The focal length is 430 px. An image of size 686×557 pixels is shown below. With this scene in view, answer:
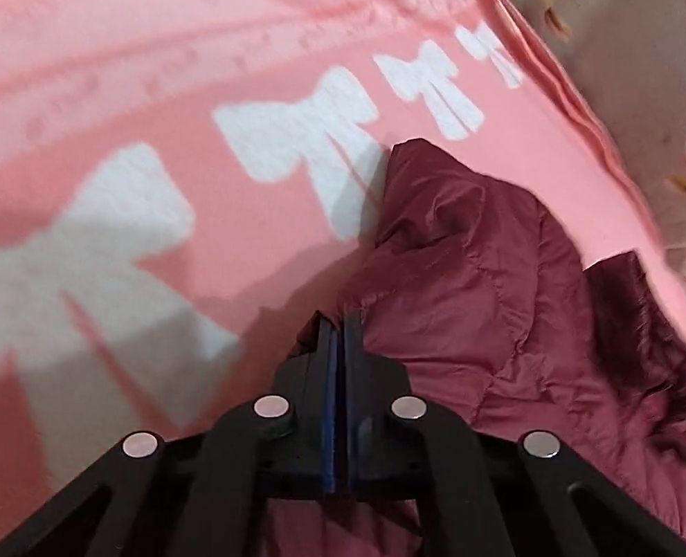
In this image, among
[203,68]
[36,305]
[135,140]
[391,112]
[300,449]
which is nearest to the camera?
[300,449]

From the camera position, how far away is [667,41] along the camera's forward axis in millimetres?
299

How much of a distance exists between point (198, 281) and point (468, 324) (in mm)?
103

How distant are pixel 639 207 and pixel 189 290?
1.809 feet

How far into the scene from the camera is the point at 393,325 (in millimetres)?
151

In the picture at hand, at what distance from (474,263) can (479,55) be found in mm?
286

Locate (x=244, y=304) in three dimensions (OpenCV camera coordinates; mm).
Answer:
(-35, 10, 151)

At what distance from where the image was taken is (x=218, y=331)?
14.1 cm

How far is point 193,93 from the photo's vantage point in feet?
0.56

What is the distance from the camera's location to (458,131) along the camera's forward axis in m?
0.30

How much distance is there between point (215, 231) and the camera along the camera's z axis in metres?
0.15

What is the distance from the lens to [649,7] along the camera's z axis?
288mm

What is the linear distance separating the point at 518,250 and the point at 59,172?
0.22 m

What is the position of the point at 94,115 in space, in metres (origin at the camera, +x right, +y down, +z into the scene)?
(-0.099, -0.061, 0.138)

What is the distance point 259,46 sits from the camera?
212mm

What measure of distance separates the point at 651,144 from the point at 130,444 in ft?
1.82

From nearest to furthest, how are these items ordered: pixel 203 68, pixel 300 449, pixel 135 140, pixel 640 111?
pixel 300 449 < pixel 135 140 < pixel 203 68 < pixel 640 111

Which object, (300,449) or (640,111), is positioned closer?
(300,449)

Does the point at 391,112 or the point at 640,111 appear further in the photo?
the point at 640,111

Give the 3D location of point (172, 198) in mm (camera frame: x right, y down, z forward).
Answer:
(-63, -28, 147)

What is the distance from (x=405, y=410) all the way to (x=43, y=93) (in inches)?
6.66

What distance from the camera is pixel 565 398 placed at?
0.693ft

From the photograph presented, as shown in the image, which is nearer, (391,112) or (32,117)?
(32,117)
